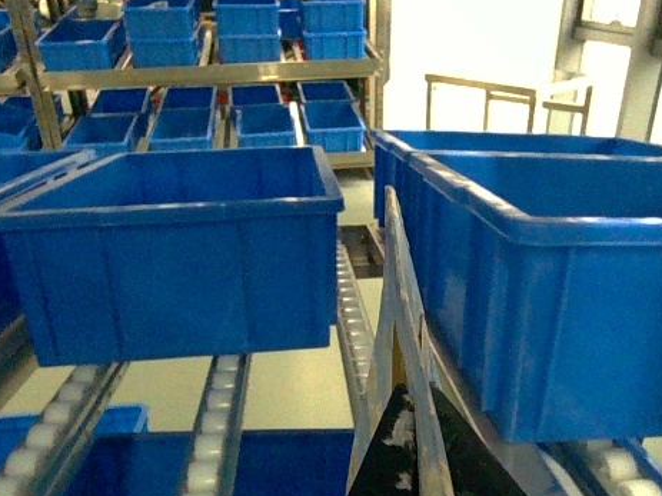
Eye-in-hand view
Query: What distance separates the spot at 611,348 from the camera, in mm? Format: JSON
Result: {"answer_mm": 376}
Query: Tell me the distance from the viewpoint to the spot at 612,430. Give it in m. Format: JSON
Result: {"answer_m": 0.398}
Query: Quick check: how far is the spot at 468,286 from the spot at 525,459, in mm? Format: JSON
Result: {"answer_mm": 132}
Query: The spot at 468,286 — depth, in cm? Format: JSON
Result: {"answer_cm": 43.8}
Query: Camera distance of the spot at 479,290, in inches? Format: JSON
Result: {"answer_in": 16.4}
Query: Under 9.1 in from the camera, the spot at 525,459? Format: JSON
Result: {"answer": false}
